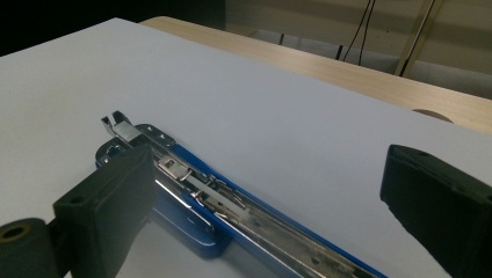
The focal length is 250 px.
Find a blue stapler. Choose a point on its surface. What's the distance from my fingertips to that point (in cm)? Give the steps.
Where the fingertips would meet: at (265, 153), depth: about 11.2 cm
Blue stapler: at (205, 210), depth: about 14.3 cm
Ahead = object depth - fingertip depth = 14.3 - 11.2 = 3.1 cm
Right of the fingertips: about -3.1 cm
Down from the fingertips: about 3.4 cm
Distance = sqrt(ahead^2 + right^2 + down^2) = sqrt(3.1^2 + (-3.1)^2 + 3.4^2) = 5.5 cm
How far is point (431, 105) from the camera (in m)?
0.286
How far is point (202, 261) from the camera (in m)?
0.152
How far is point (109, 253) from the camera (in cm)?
6.2
